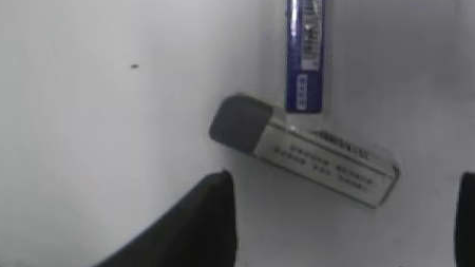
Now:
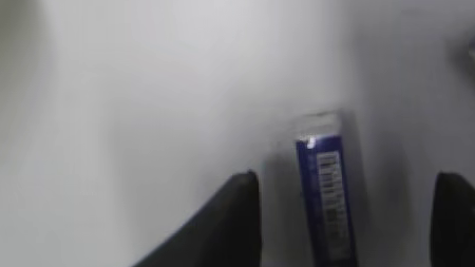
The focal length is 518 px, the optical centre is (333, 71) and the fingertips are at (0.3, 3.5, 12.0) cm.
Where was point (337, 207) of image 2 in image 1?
[313, 27]
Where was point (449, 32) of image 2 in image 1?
out of view
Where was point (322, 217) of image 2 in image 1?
[300, 33]
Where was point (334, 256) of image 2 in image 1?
[304, 66]
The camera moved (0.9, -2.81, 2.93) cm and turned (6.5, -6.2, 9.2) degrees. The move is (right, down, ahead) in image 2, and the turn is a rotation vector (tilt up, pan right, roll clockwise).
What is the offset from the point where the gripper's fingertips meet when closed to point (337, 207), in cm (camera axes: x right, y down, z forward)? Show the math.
In image 1: (313, 27)
Lens distortion: small
Corrected for the turn = (313, 27) rotated by (-6.5, 6.2, -9.2) degrees = (367, 85)
Disparity in y = 85 - 207 = -122 px
Pixels from centre = 85 - 71 = 14 px
Depth = (focal length * move down - pixels from centre * move ahead) / disparity = (518 * (-2.81) - 14 * 2.93) / (-122) = (-1455.58 - 41.02) / (-122) = -1496.6 / (-122) = 12.3 cm
Right of the camera = (x - centre x) * depth / focal length = (337 - 333) * 12.3 / 518 = 0.1 cm
Down from the camera = (y - centre y) * depth / focal length = (207 - 71) * 12.3 / 518 = 3.2 cm
Offset = (right, down, depth) - fingertips = (0.1, 3.2, 12.3) - (0.3, 3.5, 12.0) = (-0.2, -0.3, 0.3) cm
Between the fingers? yes
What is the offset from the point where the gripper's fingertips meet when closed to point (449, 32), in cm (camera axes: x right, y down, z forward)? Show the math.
In image 1: out of view, so can't triangulate
Depth ~ 13.5 cm
Right of the camera = (x - centre x) * depth / focal length = (449 - 333) * 13.5 / 518 = 3.0 cm
Down from the camera = (y - centre y) * depth / focal length = (32 - 71) * 13.5 / 518 = -1.0 cm
Offset = (right, down, depth) - fingertips = (3.0, -1.0, 13.5) - (0.3, 3.5, 12.0) = (2.7, -4.5, 1.5) cm
Between the fingers? no
